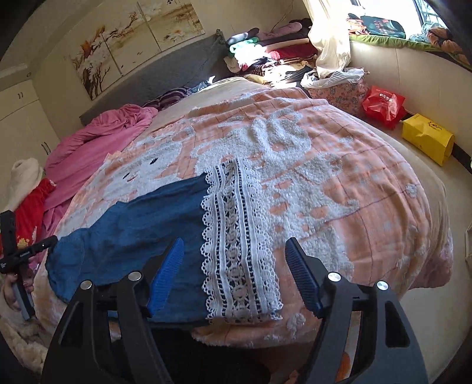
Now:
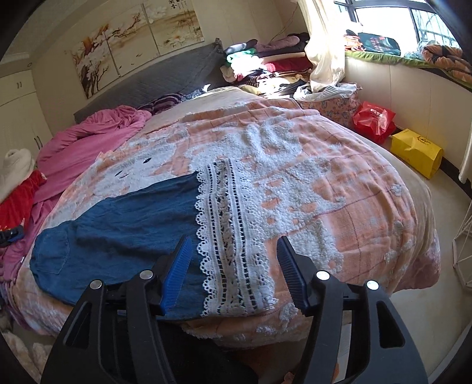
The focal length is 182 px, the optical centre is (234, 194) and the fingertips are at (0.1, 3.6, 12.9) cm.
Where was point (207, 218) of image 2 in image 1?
[213, 219]
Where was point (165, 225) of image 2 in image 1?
[173, 226]
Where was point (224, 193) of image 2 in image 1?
[230, 192]
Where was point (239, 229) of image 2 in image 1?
[245, 232]
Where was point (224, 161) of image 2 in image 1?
[231, 161]
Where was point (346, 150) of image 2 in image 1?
[358, 145]
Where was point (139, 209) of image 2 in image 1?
[149, 214]
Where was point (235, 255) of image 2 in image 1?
[241, 258]
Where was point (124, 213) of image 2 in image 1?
[134, 218]
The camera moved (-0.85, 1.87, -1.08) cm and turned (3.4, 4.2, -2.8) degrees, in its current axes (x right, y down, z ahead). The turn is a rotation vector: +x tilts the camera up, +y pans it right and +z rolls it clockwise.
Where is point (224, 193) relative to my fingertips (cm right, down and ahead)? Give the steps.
Same point in image 1: (230, 192)
Lens distortion: small
Without the rotation = (230, 192) rotated by (-3.4, -4.2, 2.8) degrees = (216, 202)
Disparity in y = 202 − 193 = 9 px, too small to triangulate
Depth by eye ≈ 21.7 cm
Right of the camera = (x − centre x) × depth ÷ focal length = (224 − 234) × 21.7 ÷ 182 = -1.2 cm
Down from the camera = (y − centre y) × depth ÷ focal length = (193 − 194) × 21.7 ÷ 182 = -0.1 cm
Offset = (right, down, depth) − fingertips = (-1.2, -0.1, 21.7) − (0.1, 3.6, 12.9) = (-1.3, -3.7, 8.8) cm
Between the fingers? no
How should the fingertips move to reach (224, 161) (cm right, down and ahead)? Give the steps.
Same point in image 1: (231, 161)
Lens distortion: too large to triangulate
Depth by eye ≈ 25.9 cm
Right of the camera = (x − centre x) × depth ÷ focal length = (224 − 234) × 25.9 ÷ 182 = -1.4 cm
Down from the camera = (y − centre y) × depth ÷ focal length = (161 − 194) × 25.9 ÷ 182 = -4.7 cm
Offset = (right, down, depth) − fingertips = (-1.4, -4.7, 25.9) − (0.1, 3.6, 12.9) = (-1.5, -8.3, 13.0) cm
Between the fingers? no
